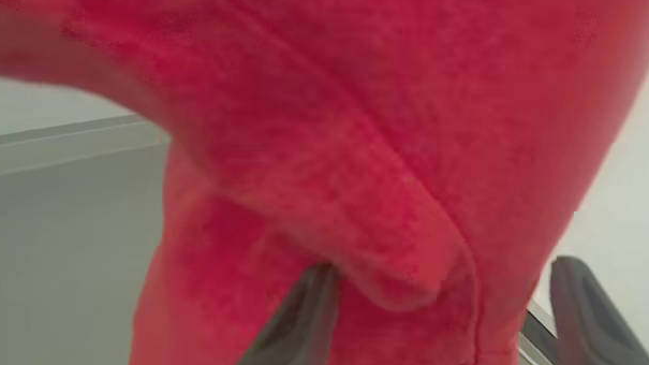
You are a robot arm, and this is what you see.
<question>What distance is the spot at <18, 140> from the camera at?
[A] 21.8 inches
[B] 14.8 inches
[C] 32.0 inches
[D] 10.1 inches</question>
<answer>C</answer>
<question>What distance is the spot at <91, 300> from the camera at?
[A] 39.2 inches
[B] 55.4 inches
[C] 27.8 inches
[D] 78.3 inches</question>
<answer>C</answer>
<question>What distance is the spot at <106, 126> from the camera at?
[A] 18.2 inches
[B] 60.6 inches
[C] 33.2 inches</question>
<answer>C</answer>
<question>What distance is the spot at <642, 262> from the camera at?
[A] 9.4 inches
[B] 23.5 inches
[C] 14.8 inches</question>
<answer>B</answer>
<question>What distance is the spot at <73, 263> from the camera at?
[A] 19.8 inches
[B] 27.9 inches</question>
<answer>B</answer>
<question>What distance is the spot at <642, 232> from the camera at?
[A] 46.8 inches
[B] 94.1 inches
[C] 189.1 inches
[D] 23.3 inches</question>
<answer>D</answer>
<question>Work out how far the spot at <91, 300> is from the spot at <642, 232>.
[A] 40.6 inches
[B] 27.2 inches
[C] 60.8 inches</question>
<answer>B</answer>
<question>Please determine how far apart the spot at <106, 126> and the spot at <18, 140> are.
[A] 1.0 inches
[B] 4.3 inches
[C] 0.5 inches
[D] 2.1 inches</question>
<answer>B</answer>
